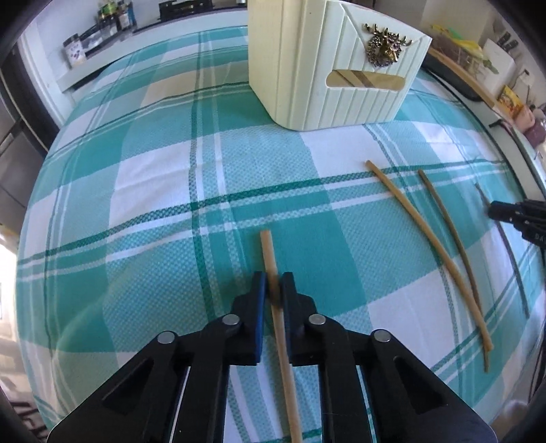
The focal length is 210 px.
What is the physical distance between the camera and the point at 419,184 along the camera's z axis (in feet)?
0.54

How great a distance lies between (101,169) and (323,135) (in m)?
0.23

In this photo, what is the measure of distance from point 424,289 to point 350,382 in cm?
12.2

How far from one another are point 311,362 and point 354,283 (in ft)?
0.24

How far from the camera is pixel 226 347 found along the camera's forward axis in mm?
67

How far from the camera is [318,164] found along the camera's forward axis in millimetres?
167

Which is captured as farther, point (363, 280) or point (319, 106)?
point (319, 106)

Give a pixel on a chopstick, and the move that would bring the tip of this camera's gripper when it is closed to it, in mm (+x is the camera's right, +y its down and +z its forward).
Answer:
(268, 252), offset (-2, -18, 1)

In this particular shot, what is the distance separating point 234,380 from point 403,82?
28.6 centimetres

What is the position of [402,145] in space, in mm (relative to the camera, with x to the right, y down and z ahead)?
(144, -88, 187)

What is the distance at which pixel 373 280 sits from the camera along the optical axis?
0.13 meters

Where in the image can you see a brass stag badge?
[383, 46]

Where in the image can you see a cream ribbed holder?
(327, 68)

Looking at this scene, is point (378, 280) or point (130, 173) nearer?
point (378, 280)

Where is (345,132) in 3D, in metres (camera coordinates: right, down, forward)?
(0.073, -0.093, 0.186)

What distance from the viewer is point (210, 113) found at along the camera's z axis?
0.19 m

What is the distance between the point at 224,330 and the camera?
0.07 metres

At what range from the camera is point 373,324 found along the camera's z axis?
11.6cm

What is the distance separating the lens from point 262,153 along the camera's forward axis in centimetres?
16.9

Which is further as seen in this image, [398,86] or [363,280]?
[398,86]
